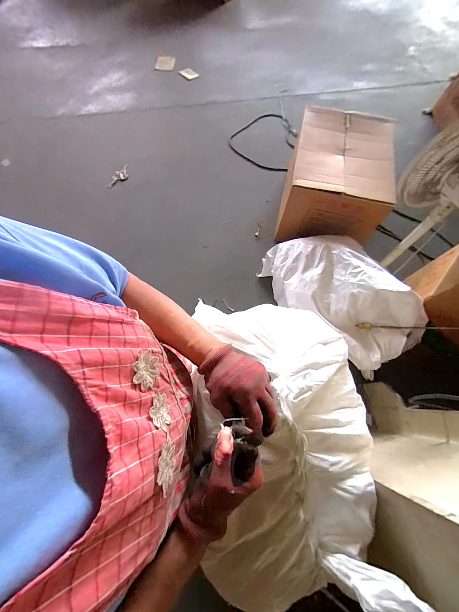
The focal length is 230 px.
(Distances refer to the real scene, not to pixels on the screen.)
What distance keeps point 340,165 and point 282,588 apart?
4.676 feet

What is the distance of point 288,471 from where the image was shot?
0.361m

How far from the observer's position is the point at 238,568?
0.349m

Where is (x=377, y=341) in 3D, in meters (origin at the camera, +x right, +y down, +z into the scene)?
(0.611, 0.148, 0.960)

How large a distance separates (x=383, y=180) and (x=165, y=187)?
150.9 cm

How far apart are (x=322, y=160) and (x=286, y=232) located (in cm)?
37.2

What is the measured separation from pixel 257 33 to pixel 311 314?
8.078 feet

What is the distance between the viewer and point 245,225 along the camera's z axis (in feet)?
5.053

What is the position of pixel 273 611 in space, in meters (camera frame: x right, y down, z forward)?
(0.067, 0.462, 0.352)

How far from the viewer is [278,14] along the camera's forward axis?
5.226ft

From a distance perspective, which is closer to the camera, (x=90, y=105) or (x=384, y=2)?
(x=384, y=2)

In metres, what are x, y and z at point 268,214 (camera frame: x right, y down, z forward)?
(0.246, -0.568, 1.451)

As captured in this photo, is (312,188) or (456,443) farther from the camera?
(312,188)

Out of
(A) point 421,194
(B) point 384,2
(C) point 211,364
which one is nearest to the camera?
(C) point 211,364

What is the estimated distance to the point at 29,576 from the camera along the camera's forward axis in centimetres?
13.2

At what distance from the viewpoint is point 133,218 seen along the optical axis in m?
2.086

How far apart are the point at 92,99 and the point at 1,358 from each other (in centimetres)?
244.3

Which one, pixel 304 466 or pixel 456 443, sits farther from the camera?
pixel 456 443

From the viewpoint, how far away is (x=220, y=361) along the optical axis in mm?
329

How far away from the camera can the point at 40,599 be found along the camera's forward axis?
13.9cm

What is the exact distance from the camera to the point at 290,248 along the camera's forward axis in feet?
3.791

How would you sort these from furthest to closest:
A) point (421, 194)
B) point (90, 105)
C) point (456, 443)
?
1. point (90, 105)
2. point (421, 194)
3. point (456, 443)

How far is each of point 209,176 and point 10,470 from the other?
2.011m
